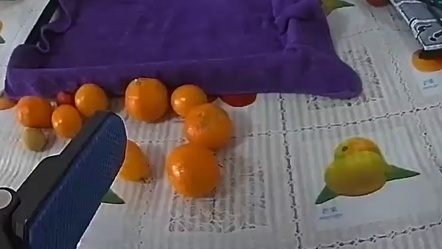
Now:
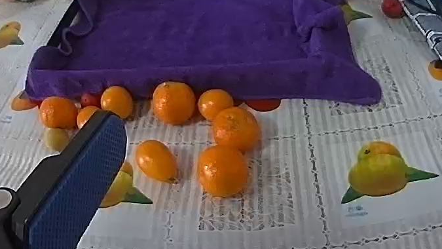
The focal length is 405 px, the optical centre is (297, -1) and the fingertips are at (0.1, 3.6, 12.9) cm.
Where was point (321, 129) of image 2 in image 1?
[297, 125]
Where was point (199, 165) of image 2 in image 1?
[169, 164]
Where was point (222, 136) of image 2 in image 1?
[193, 134]
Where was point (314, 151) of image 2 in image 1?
[289, 148]
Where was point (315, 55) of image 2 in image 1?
[291, 47]
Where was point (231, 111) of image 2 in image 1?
[203, 108]
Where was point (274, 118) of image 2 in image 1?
[249, 114]
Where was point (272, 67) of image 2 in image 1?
[247, 60]
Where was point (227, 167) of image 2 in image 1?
[196, 166]
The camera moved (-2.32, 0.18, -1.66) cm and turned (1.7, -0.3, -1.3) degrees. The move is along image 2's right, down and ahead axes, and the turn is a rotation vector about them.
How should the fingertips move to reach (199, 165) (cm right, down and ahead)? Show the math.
Match in image 1: (169, 164)
Lens distortion: too large to triangulate
Depth ≈ 29.9 cm
Right of the camera ≈ -7.9 cm
Down from the camera ≈ 13.3 cm
From the fingertips = (right, down, depth) - fingertips = (-7.9, 13.3, 29.9) - (0.1, 3.6, 12.9) = (-8.0, 9.7, 17.0) cm
Between the fingers? no
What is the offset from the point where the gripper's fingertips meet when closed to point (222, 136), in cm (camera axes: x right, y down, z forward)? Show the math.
Match in image 1: (193, 134)
Lens distortion: too large to triangulate
Depth ≈ 33.2 cm
Right of the camera ≈ -6.4 cm
Down from the camera ≈ 11.9 cm
From the fingertips = (right, down, depth) - fingertips = (-6.4, 11.9, 33.2) - (0.1, 3.6, 12.9) = (-6.5, 8.3, 20.3) cm
Between the fingers? no
